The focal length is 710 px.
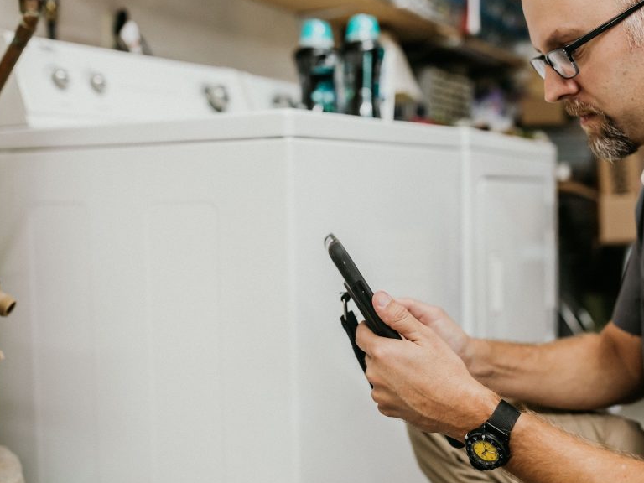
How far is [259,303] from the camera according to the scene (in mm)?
1056

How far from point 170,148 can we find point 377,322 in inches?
17.6

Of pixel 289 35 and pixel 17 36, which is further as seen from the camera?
pixel 289 35

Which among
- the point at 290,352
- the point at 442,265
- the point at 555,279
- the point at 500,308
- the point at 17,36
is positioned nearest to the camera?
the point at 290,352

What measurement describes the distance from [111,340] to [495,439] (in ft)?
2.21

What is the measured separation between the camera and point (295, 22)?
2397 millimetres

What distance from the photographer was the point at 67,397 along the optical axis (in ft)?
4.27

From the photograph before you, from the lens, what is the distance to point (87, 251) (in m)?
1.24

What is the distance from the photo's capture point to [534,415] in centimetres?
95

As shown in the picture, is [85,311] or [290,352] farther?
[85,311]

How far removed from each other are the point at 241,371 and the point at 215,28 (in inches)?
52.0

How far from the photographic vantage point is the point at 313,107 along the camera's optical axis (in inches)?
60.5

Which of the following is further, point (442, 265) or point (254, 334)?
point (442, 265)

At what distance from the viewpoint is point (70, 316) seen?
4.20ft

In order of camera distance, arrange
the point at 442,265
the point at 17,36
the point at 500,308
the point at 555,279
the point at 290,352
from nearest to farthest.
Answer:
the point at 290,352 < the point at 17,36 < the point at 442,265 < the point at 500,308 < the point at 555,279

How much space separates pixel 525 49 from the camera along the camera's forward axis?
3397 millimetres

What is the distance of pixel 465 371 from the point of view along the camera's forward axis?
93 centimetres

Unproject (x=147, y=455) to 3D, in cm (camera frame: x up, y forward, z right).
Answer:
(-36, 120, -29)

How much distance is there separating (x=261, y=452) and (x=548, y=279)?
4.38 ft

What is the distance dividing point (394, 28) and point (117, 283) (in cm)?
183

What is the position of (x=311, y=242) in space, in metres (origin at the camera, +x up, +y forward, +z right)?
(0.00, 1.06, -0.02)

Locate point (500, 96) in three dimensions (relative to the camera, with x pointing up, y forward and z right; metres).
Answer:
(0.72, 3.51, 0.89)

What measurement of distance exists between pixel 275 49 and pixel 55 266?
4.18 ft
